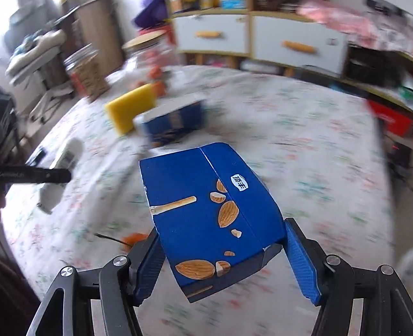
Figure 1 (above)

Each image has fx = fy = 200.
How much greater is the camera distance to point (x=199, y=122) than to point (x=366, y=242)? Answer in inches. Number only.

5.5

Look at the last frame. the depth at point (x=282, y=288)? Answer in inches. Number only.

6.2

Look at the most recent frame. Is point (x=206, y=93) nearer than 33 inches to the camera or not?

Yes.

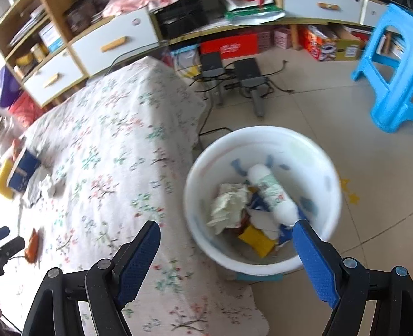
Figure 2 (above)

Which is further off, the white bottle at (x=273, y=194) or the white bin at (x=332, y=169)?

white bottle

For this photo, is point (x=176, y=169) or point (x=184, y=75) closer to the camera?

point (x=176, y=169)

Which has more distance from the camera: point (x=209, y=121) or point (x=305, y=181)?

point (x=209, y=121)

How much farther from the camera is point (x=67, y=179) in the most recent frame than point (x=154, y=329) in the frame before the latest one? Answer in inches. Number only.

5.5

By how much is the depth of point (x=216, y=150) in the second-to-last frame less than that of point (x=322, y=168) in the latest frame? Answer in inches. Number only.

2.9

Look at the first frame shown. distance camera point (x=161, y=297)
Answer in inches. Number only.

6.7

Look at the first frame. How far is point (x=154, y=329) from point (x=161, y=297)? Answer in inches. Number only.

1.5

